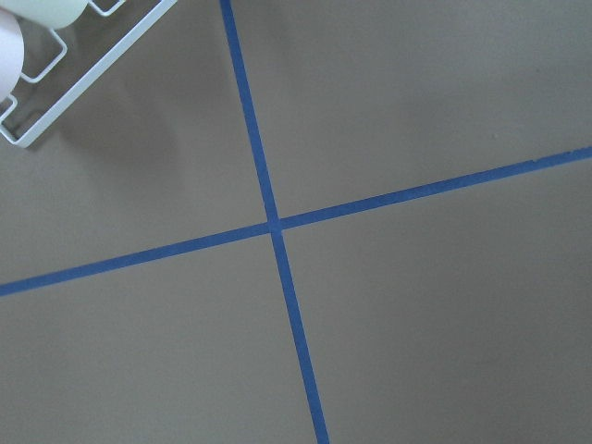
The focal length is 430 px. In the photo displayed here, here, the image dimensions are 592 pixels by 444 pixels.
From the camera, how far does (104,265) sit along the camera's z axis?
0.378m

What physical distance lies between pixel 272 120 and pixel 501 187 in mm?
209

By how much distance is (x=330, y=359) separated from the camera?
368 mm

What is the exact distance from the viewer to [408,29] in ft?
1.268

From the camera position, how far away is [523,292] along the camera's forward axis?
368 mm

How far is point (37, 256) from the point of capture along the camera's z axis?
1.245 feet

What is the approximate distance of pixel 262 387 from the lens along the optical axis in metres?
0.367

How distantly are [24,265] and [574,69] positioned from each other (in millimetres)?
518

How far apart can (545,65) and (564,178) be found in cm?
10.3

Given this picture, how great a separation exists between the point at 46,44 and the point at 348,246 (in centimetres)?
32.8

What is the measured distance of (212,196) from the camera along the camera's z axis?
0.380 m

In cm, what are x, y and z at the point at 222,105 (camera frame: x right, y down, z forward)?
(-6.6, -10.6, 38.5)

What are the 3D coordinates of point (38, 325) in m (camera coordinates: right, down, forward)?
(-0.226, 0.088, 0.375)

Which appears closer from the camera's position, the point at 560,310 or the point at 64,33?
the point at 560,310

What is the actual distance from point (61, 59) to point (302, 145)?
9.19 inches

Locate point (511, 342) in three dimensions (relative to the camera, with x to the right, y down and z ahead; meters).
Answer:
(0.182, 0.100, 0.365)

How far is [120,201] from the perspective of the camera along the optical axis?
381mm

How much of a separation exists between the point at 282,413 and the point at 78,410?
0.579 ft

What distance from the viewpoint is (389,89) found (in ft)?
1.257
